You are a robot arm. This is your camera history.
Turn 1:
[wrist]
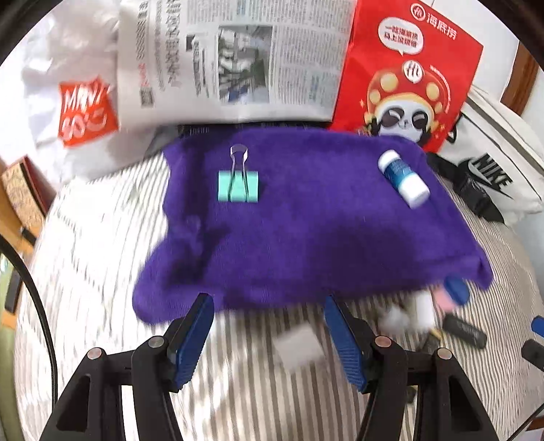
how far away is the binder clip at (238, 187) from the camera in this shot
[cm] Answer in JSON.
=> {"result_cm": 22.7}
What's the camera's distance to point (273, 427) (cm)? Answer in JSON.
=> {"result_cm": 11.1}
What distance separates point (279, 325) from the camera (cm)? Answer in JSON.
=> {"result_cm": 16.3}
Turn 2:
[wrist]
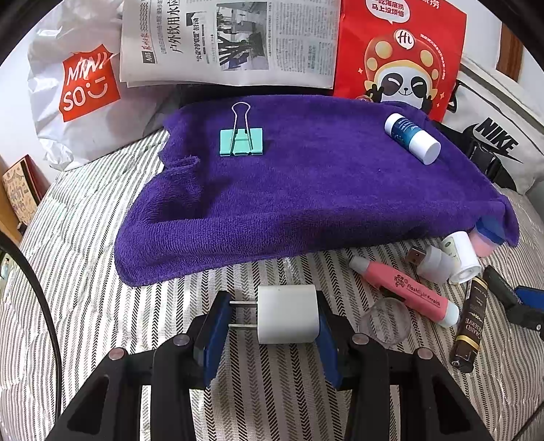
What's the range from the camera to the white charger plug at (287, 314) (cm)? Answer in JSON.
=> {"result_cm": 9.6}
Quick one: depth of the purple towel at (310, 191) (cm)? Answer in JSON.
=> {"result_cm": 17.6}
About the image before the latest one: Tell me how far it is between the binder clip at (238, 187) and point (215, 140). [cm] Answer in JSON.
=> {"result_cm": 7.8}
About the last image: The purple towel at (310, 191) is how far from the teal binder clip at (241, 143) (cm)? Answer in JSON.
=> {"result_cm": 8.4}
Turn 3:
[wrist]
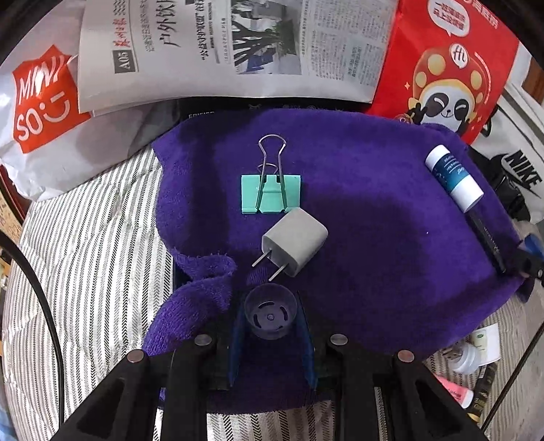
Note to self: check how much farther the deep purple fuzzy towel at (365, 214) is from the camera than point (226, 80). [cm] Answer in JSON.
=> {"result_cm": 2.5}
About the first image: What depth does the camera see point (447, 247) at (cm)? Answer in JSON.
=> {"result_cm": 21.7}
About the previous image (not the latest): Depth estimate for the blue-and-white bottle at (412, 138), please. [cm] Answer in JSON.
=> {"result_cm": 21.8}
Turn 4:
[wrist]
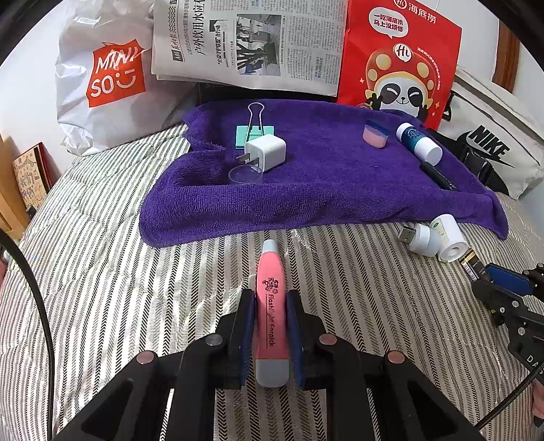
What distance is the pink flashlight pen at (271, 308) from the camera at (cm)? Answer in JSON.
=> {"result_cm": 10.9}
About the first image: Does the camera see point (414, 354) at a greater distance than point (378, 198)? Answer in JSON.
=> {"result": false}
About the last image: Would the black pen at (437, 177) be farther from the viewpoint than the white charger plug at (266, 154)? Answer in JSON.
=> {"result": true}
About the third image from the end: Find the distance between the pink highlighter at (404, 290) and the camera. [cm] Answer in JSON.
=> {"result_cm": 11.3}
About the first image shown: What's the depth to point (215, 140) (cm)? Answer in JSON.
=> {"result_cm": 25.7}
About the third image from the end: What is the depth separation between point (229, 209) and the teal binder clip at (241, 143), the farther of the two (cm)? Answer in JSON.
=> {"result_cm": 4.4}
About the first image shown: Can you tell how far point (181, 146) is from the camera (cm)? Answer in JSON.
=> {"result_cm": 23.8}
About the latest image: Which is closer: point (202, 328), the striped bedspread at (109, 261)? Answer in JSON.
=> {"result": "point (202, 328)"}
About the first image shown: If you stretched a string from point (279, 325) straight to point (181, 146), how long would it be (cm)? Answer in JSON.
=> {"result_cm": 21.8}
